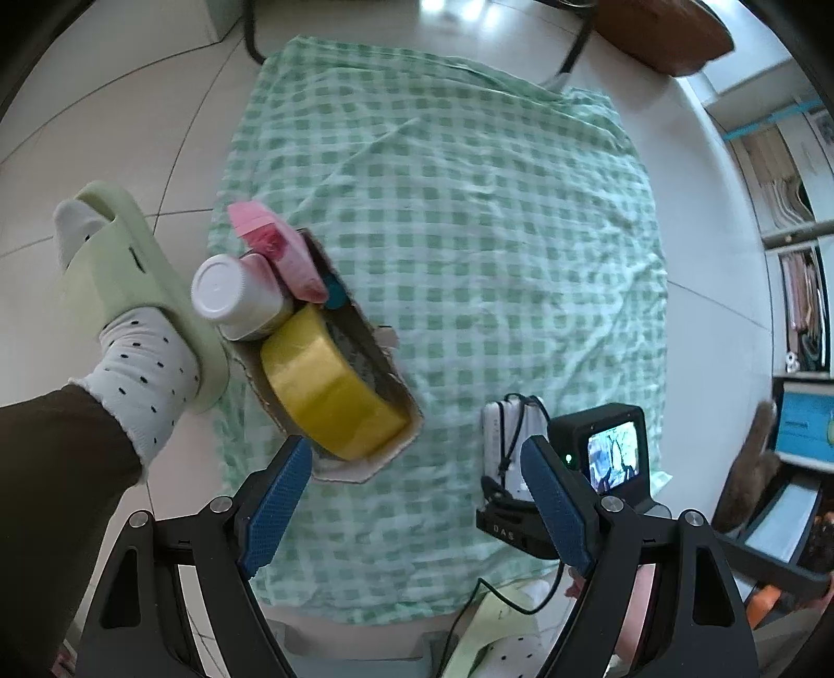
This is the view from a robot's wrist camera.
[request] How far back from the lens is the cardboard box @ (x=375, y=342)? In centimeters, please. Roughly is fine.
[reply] about 22 centimeters
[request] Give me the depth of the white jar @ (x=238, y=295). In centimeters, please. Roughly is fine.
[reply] about 17 centimeters
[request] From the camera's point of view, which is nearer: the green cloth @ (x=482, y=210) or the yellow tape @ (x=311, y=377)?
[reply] the yellow tape
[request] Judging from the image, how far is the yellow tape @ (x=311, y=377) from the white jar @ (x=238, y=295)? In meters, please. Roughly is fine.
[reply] about 0.07 meters
